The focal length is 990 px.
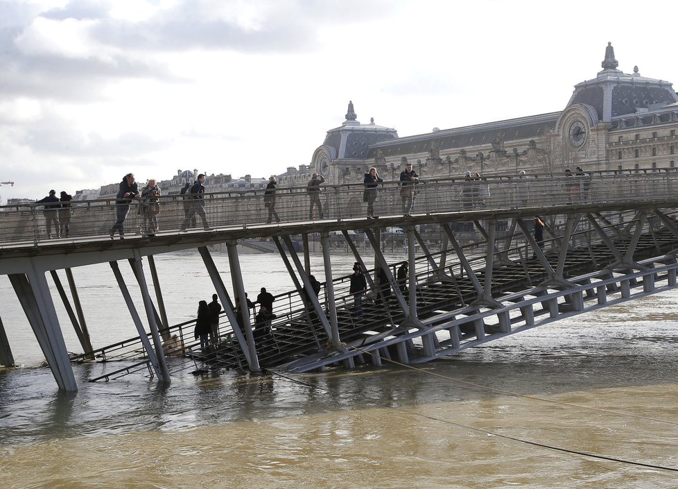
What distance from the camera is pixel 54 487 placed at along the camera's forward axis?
12.4 metres

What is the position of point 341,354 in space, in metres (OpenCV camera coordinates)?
(0.05, 2.12, 19.22)

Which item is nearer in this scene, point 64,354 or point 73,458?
point 73,458

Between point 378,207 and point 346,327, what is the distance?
2924 mm

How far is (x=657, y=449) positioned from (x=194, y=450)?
20.9ft

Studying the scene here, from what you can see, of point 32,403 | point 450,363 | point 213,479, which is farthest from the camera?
point 450,363

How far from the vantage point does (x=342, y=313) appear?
21156 mm

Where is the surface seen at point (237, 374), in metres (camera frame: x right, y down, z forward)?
(-1.97, 2.52, 19.23)

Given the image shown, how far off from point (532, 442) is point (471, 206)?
7.56m

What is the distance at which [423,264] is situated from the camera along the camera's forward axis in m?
50.4

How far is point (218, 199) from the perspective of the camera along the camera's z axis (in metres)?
18.0

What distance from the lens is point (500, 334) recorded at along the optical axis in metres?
20.8

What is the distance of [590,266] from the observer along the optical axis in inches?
911

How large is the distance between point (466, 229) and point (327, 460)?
66.0 m

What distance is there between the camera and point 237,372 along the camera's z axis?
19375 mm

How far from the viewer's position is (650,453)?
13.3 meters

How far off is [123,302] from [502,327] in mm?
25701

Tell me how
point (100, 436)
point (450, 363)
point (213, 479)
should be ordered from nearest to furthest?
1. point (213, 479)
2. point (100, 436)
3. point (450, 363)

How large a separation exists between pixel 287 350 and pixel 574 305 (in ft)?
22.0

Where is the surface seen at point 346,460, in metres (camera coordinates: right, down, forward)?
(0.11, 2.89, 13.27)

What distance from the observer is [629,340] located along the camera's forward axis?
82.4ft

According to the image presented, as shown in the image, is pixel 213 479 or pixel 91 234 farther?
pixel 91 234

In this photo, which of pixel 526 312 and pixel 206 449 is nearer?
pixel 206 449
